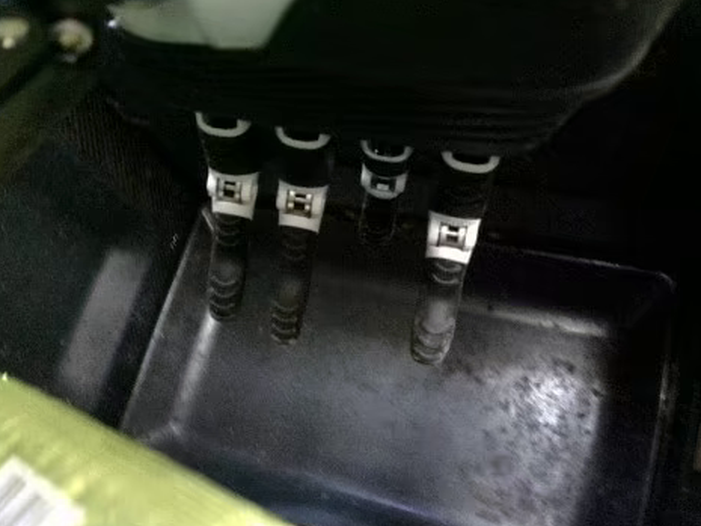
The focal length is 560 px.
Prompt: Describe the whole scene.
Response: Four dark, ribbed hanging pieces with white clip-like bands dangle from beneath a black housing, above a shallow black tray with worn, speckled patches. The surroundings are dark, and a blurry yellow-green item with a white label pokes into view at one corner.

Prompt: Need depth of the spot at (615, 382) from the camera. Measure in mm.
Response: 275

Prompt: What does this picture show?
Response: It shows a close view of four black, ribbed hanging parts with white bands above a dark tray, with part of a yellow-green item in the foreground.

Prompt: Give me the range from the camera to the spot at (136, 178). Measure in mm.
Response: 302

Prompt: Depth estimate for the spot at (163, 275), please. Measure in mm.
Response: 346

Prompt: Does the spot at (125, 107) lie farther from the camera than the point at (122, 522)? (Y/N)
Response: Y.

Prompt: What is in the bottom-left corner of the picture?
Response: It is a blurry yellow-green object, possibly a packet, with a white label that has dark stripes.

